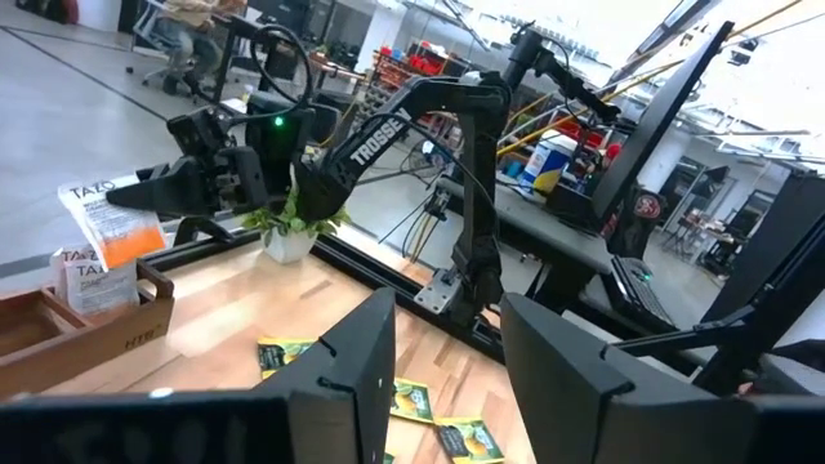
* **sideways offset of the white sachet @ (84,279) from fingertips (centimetres; positive means right):** -32
* **the white-and-orange sachet @ (116,226) horizontal side vs hand:** left
* **the white-and-orange sachet @ (116,226) forward separation from fingertips along the tool axis (centimetres):** 26
